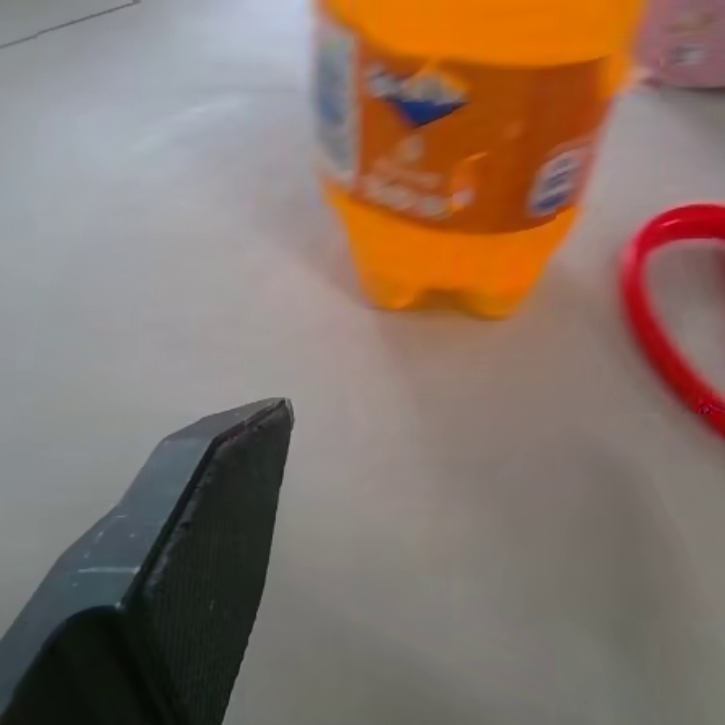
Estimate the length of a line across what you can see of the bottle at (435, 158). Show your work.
Real span ≈ 5.4 cm
Edges: (320, 158), (592, 158)
Apparent span = 592 − 320 = 272 px
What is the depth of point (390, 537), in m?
0.12
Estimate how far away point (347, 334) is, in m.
0.15
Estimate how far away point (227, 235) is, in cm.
16.4
